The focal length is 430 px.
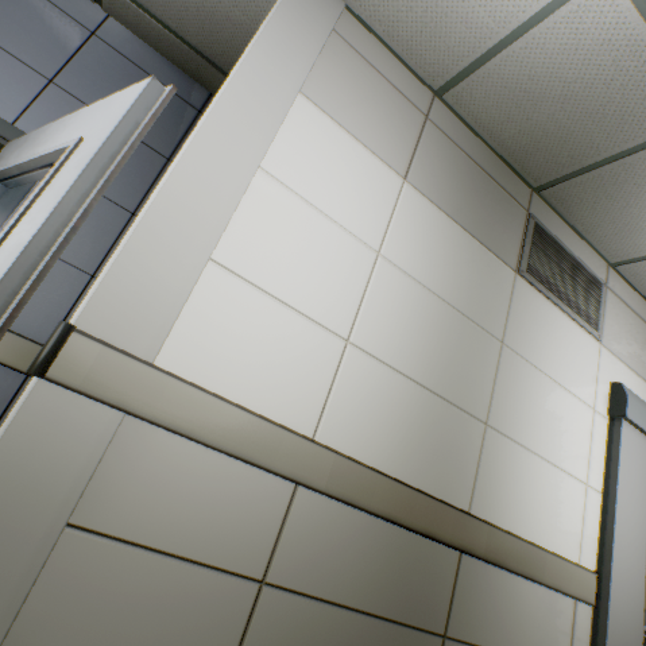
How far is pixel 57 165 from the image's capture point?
4.87ft

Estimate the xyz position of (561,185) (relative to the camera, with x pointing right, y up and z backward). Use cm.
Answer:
(159, 92, -287)

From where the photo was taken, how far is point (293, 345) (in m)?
1.85

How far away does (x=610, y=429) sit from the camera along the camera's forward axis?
3.06m

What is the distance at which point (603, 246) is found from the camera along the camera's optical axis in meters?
3.25

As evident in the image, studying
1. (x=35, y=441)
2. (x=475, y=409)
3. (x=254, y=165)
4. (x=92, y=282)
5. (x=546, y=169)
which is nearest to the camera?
(x=35, y=441)

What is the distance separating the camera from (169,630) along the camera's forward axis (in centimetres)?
147

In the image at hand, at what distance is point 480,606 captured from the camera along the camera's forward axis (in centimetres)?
223

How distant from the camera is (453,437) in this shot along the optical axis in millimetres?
2284

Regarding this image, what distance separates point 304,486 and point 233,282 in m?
0.85

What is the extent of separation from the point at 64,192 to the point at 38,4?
2284 mm

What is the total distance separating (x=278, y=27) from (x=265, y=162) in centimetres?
71

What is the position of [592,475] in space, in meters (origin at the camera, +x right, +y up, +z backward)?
(1.74, -0.97, -2.90)

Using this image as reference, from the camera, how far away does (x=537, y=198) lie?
3035 millimetres

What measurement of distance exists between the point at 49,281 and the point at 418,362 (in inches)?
84.3

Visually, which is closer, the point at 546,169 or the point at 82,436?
the point at 82,436

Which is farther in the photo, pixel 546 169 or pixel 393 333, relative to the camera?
pixel 546 169

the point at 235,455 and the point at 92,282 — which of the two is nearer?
the point at 235,455

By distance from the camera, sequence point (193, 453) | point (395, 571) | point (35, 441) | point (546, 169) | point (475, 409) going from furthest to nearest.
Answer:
1. point (546, 169)
2. point (475, 409)
3. point (395, 571)
4. point (193, 453)
5. point (35, 441)

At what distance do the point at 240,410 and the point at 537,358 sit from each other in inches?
78.9

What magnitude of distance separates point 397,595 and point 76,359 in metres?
1.66

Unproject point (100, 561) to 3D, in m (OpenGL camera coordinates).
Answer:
(-0.70, -0.75, -1.39)

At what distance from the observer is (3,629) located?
4.00 feet
